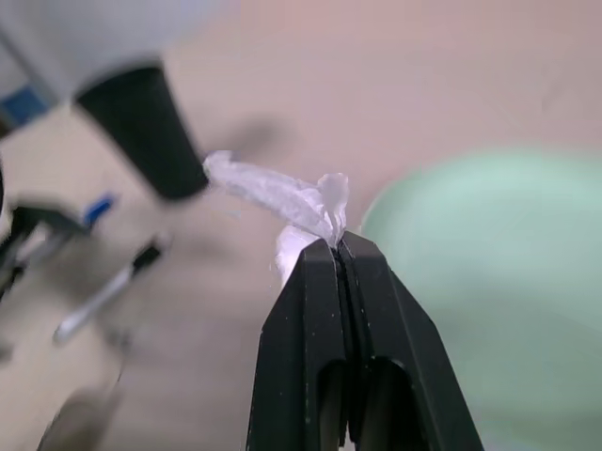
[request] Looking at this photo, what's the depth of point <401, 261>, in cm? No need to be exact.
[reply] The camera is 23cm from point <401, 261>.
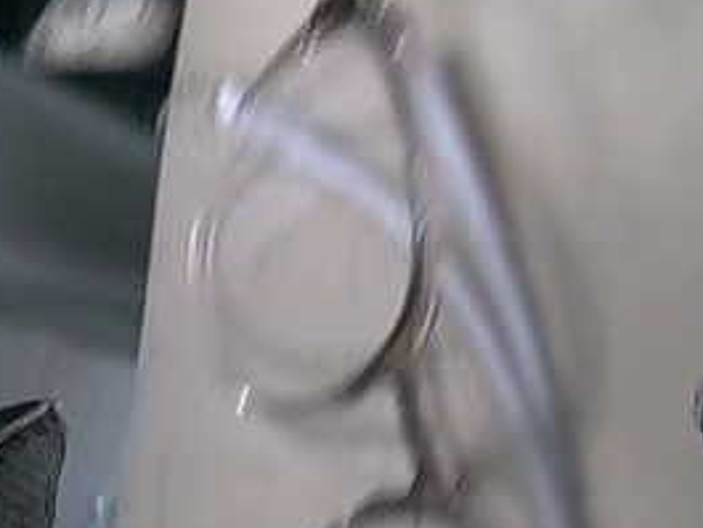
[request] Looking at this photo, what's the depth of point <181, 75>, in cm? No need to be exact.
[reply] The camera is 18cm from point <181, 75>.
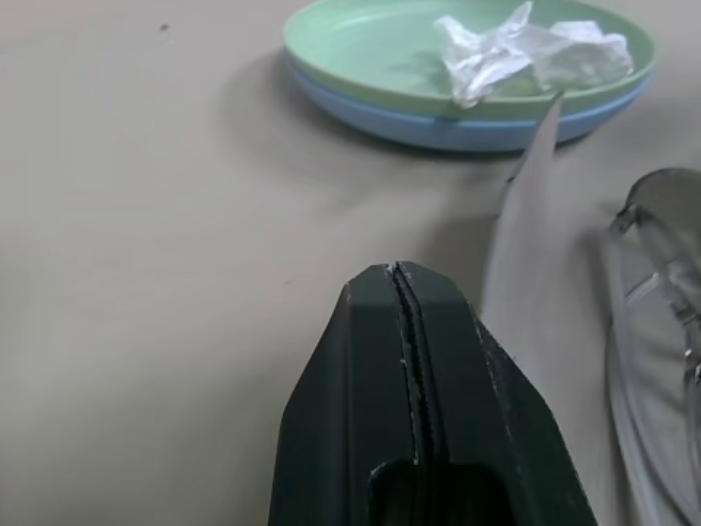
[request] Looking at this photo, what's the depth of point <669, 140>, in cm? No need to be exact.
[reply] The camera is 27cm from point <669, 140>.
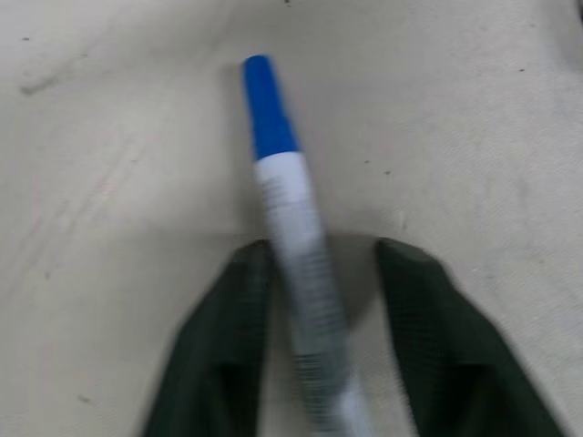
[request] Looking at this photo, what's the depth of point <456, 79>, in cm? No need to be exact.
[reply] The camera is 11cm from point <456, 79>.
